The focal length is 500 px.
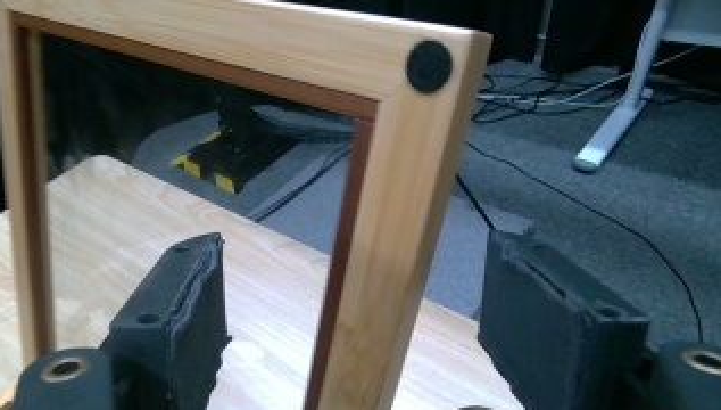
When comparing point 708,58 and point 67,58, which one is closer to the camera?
point 67,58

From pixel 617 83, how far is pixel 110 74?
1.96 m

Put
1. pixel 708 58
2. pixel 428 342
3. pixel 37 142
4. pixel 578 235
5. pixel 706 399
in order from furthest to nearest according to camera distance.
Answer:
pixel 708 58, pixel 578 235, pixel 428 342, pixel 37 142, pixel 706 399

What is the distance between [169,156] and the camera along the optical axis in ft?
0.57

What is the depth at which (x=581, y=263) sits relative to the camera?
1268mm

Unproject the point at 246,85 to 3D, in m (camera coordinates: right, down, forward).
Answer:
(-0.033, -0.034, 0.142)

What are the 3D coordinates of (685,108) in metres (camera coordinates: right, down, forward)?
(1.054, -0.312, 1.730)

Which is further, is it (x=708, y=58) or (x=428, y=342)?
(x=708, y=58)

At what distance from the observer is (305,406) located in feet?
0.49

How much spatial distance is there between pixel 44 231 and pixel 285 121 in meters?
0.18

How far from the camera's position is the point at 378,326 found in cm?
13.0

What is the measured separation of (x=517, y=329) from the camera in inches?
3.53

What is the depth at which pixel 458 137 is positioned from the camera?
116 mm

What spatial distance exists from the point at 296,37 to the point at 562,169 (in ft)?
5.05

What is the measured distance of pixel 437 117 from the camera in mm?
112

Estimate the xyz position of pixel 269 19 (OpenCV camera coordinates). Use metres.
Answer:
(-0.024, -0.049, 0.131)

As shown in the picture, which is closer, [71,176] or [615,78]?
[71,176]

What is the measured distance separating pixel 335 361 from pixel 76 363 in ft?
0.28

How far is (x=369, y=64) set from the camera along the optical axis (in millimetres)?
118

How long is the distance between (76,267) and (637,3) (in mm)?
1932

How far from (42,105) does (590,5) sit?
1.91 metres

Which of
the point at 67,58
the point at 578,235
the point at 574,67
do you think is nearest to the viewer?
the point at 67,58

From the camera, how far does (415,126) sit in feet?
0.38
